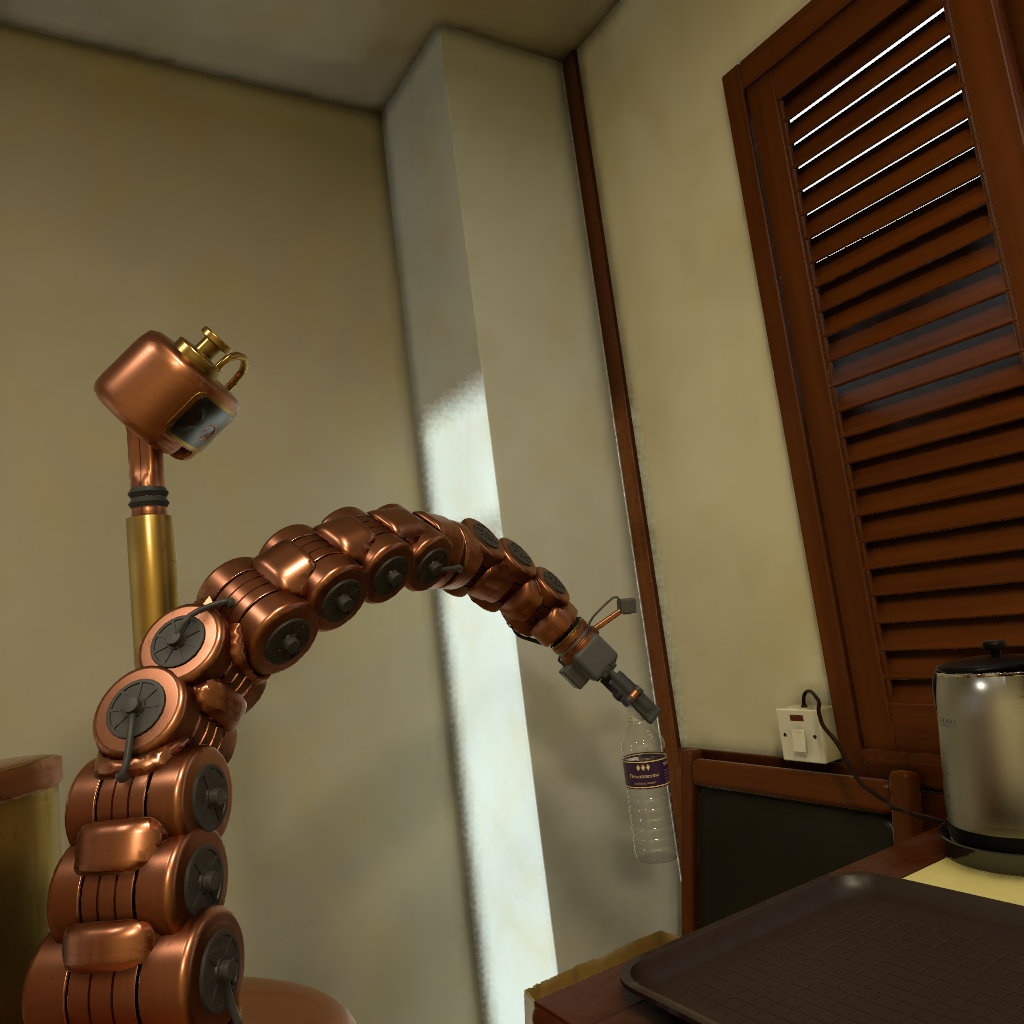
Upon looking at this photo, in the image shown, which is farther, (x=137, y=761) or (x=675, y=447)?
(x=675, y=447)

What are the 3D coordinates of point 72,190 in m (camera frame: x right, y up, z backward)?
(-0.871, 0.637, -1.577)

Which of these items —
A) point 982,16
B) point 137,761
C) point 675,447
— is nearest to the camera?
point 137,761

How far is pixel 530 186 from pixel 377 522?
113.6cm

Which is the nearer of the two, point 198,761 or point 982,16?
point 198,761

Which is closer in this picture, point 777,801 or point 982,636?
point 982,636

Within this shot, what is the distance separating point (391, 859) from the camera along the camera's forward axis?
1.665m

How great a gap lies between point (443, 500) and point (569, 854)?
77.0 cm

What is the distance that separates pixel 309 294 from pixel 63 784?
3.608ft

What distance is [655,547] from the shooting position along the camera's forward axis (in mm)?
1677

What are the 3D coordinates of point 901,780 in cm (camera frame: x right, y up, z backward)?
(56.7, -39.1, -115.9)

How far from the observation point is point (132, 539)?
90.6cm

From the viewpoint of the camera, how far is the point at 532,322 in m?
1.693

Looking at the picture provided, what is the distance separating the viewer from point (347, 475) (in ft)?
5.800

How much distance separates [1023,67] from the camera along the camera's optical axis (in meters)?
1.060

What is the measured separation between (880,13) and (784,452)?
2.220ft

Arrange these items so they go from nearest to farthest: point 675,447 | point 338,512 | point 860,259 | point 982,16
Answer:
point 338,512
point 982,16
point 860,259
point 675,447

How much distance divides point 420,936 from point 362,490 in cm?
95.5

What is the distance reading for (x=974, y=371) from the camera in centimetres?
111.5

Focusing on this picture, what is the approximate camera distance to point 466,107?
1.705 metres

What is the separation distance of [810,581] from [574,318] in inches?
30.66

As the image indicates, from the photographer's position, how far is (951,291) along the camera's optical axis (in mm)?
1135

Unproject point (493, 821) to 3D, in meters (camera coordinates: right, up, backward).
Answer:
(-0.038, -0.635, -1.633)
